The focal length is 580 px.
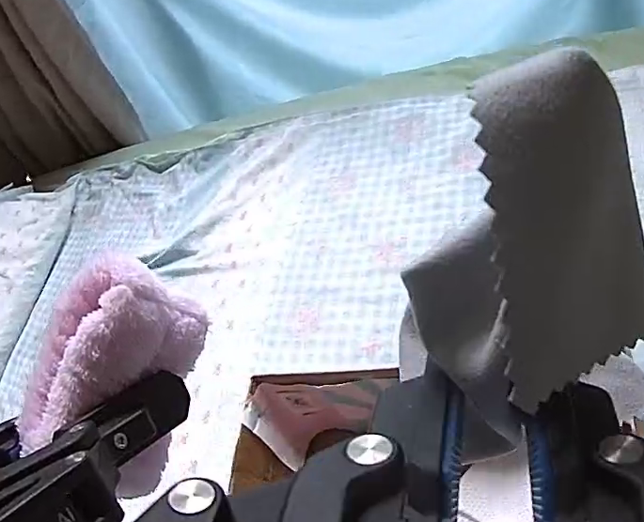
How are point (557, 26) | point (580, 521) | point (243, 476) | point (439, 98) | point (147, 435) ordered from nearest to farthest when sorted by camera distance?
point (580, 521) → point (147, 435) → point (243, 476) → point (439, 98) → point (557, 26)

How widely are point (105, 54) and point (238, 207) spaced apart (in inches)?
27.17

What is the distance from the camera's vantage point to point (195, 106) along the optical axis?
4.458ft

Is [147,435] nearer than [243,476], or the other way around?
[147,435]

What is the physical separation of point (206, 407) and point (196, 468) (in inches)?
2.92

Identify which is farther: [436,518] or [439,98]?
[439,98]

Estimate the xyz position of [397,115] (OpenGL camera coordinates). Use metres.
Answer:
(0.104, 0.206, -0.798)

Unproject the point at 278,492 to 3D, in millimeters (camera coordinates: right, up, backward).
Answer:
(-8, -34, -81)

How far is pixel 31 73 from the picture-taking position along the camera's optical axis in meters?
1.11

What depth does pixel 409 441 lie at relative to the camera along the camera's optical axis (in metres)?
0.09

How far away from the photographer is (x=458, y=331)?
0.10 m

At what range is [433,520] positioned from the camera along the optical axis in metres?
0.07

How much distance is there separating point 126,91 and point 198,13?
0.891 feet

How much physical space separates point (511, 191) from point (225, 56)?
124.5 centimetres

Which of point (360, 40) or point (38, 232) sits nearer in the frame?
point (38, 232)

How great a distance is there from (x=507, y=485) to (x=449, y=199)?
0.35m

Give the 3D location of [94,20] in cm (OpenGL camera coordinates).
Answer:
(-57.6, 53.3, -121.7)

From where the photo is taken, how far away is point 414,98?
80.9 cm

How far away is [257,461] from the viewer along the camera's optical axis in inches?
18.73

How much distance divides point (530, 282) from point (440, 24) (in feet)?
3.49

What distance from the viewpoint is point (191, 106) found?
4.470 ft

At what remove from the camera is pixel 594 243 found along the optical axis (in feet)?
0.27

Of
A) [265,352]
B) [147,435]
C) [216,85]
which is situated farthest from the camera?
[216,85]
